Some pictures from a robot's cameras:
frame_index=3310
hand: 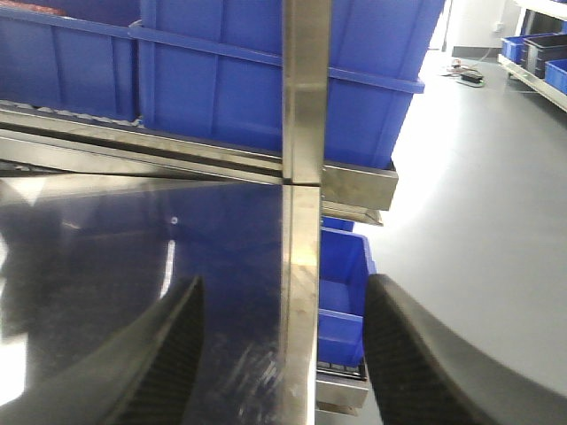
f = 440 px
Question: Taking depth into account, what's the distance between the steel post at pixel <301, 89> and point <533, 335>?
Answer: Roughly 136.2 cm

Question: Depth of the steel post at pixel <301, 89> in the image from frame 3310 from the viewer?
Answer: Roughly 62.3 cm

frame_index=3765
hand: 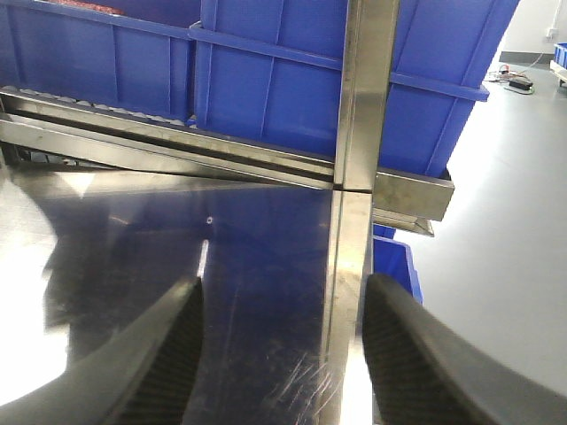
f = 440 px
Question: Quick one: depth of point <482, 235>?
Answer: Roughly 191.0 cm

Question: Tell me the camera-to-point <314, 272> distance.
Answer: Roughly 51.2 cm

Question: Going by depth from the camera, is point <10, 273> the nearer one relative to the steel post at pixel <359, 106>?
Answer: Yes

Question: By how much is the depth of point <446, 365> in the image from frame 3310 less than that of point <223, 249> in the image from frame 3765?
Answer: 47.2 cm

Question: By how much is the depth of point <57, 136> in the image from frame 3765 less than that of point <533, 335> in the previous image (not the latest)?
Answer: 78.7 cm

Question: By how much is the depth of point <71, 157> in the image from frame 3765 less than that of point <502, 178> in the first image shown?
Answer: 170.9 cm

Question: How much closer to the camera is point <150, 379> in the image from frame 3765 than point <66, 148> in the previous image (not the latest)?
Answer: 63.0 cm

